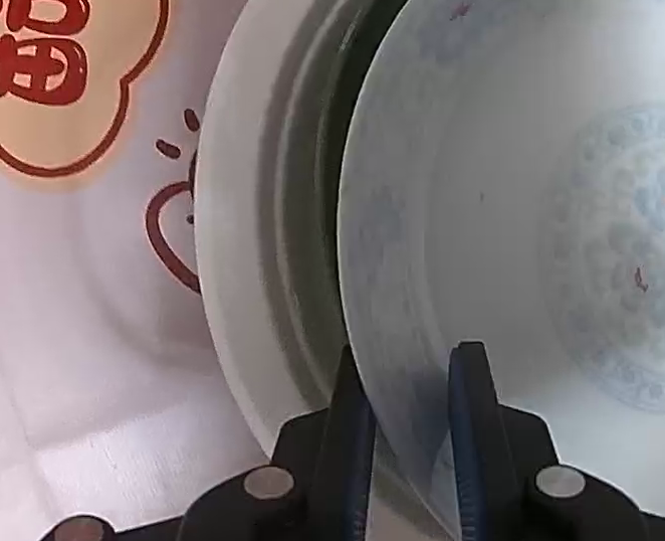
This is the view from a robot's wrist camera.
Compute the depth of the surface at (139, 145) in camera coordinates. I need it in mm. Around 149 mm.
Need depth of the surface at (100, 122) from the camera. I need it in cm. It's about 14.8 cm away.
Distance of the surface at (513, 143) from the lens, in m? Approximately 0.140 m.
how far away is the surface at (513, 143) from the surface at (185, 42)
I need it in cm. My estimate is 8.8 cm.
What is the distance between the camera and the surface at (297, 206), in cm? 13.9 cm from the camera.
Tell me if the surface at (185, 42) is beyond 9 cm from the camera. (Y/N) Y
